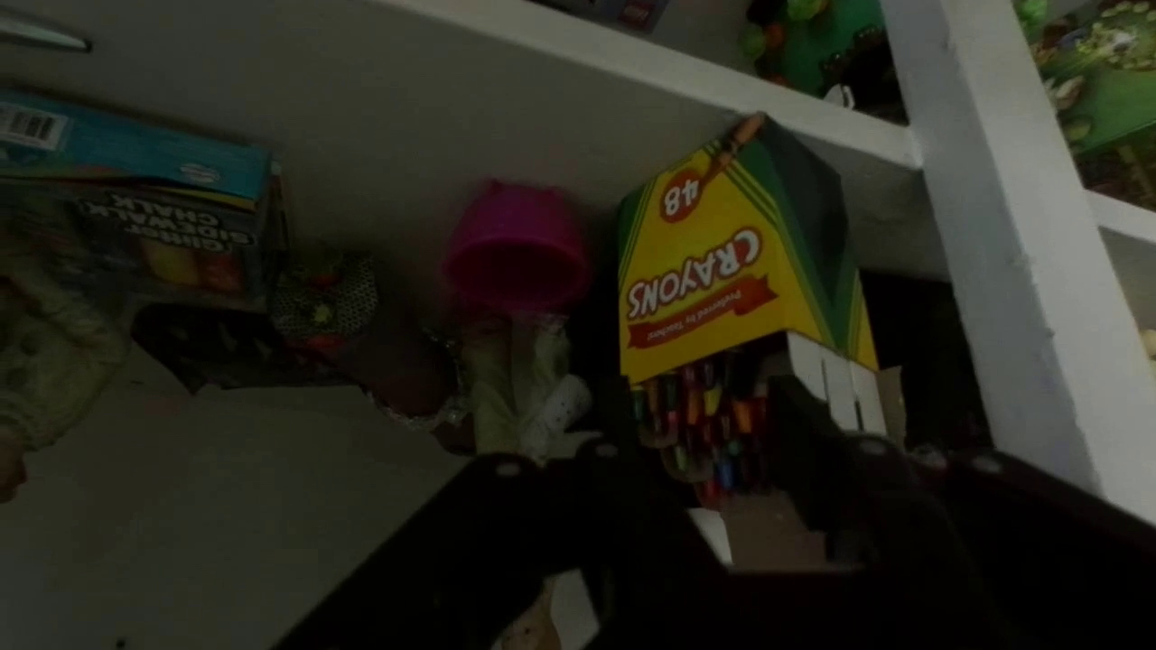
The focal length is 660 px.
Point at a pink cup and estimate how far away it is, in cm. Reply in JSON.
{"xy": [516, 267], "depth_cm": 28.6}
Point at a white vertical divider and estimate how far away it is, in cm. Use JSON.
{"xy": [1061, 366], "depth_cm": 19.6}
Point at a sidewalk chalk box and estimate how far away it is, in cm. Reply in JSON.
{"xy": [134, 197], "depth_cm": 22.8}
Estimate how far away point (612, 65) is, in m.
0.216
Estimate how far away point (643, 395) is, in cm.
23.8
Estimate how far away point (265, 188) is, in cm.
23.8
